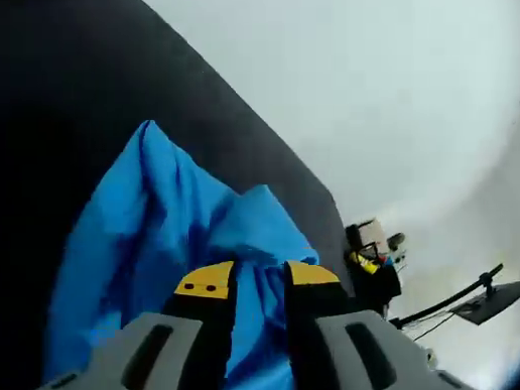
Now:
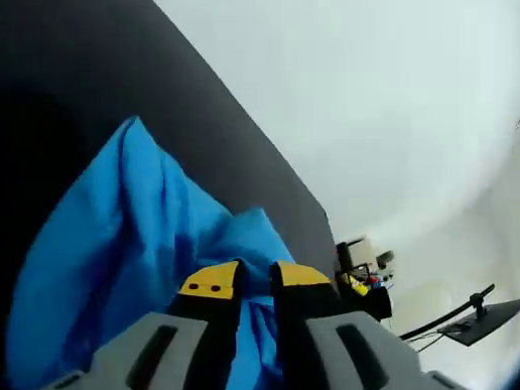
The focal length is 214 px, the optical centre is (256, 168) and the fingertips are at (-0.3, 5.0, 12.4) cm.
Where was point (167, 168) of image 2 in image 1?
[180, 161]
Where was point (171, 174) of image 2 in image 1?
[184, 166]
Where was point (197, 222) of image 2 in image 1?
[206, 204]
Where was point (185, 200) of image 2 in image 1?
[196, 186]
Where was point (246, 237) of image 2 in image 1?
[253, 213]
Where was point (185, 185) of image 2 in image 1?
[195, 174]
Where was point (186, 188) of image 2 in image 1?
[196, 177]
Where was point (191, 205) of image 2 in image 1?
[201, 190]
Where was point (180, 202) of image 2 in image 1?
[192, 188]
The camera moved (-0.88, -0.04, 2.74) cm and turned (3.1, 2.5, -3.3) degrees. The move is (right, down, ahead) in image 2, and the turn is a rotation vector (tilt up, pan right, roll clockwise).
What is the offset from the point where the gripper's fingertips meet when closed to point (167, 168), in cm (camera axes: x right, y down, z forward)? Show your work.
Match in image 1: (180, 161)
Lens distortion: small
Corrected for the turn = (180, 161) rotated by (-3.1, -2.5, 3.3) degrees = (170, 168)
Disparity in x = 170 − 167 = 3 px, too small to triangulate
Depth ≈ 13.2 cm
Right of the camera ≈ -5.8 cm
Down from the camera ≈ 0.0 cm
From the fingertips = (right, down, depth) − fingertips = (-5.8, 0.0, 13.2) − (-0.3, 5.0, 12.4) = (-5.5, -5.0, 0.8) cm
Would the fingertips close on that exact spot? no
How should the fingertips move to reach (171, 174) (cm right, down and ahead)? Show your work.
Match in image 1: (184, 166)
Lens distortion: small
Corrected for the turn = (184, 166) rotated by (-3.1, -2.5, 3.3) degrees = (173, 173)
Disparity in x = 173 − 171 = 2 px, too small to triangulate
Depth ≈ 13.4 cm
Right of the camera ≈ -5.6 cm
Down from the camera ≈ 0.4 cm
From the fingertips = (right, down, depth) − fingertips = (-5.6, 0.4, 13.4) − (-0.3, 5.0, 12.4) = (-5.3, -4.6, 1.0) cm
Would the fingertips close on that exact spot? no
